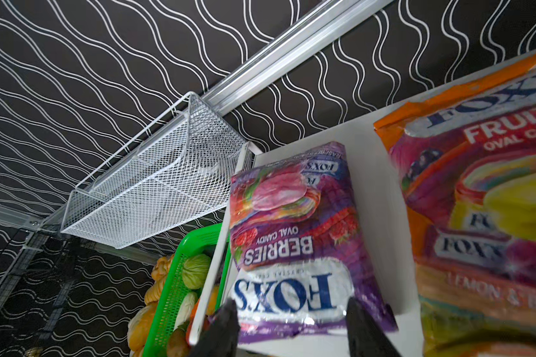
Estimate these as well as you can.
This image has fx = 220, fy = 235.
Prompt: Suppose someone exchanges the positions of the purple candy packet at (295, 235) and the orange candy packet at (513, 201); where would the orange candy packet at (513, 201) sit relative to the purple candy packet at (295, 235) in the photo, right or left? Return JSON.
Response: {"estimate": "left"}

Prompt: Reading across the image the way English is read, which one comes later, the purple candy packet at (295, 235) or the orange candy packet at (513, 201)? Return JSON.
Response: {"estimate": "the orange candy packet"}

